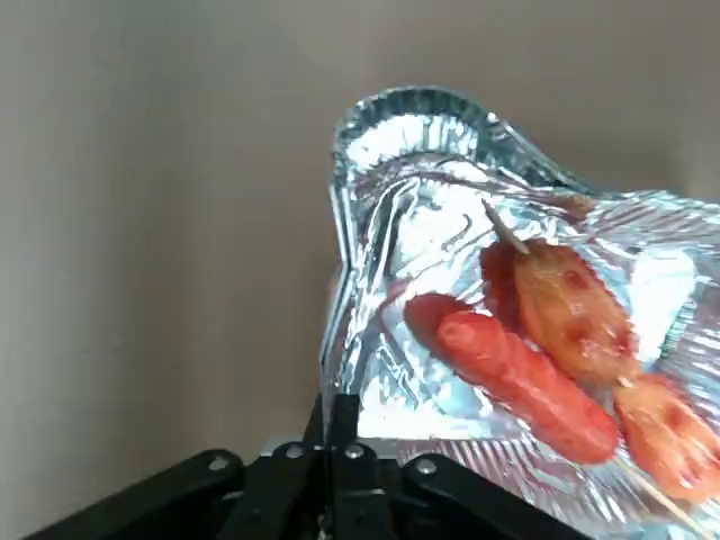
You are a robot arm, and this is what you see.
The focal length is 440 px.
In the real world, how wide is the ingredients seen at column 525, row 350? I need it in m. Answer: 0.024 m.
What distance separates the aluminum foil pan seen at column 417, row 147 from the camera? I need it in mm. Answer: 166 mm.
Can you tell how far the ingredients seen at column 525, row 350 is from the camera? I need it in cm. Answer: 16.0 cm.
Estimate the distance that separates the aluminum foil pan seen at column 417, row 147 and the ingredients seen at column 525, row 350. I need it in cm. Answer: 8.6 cm.
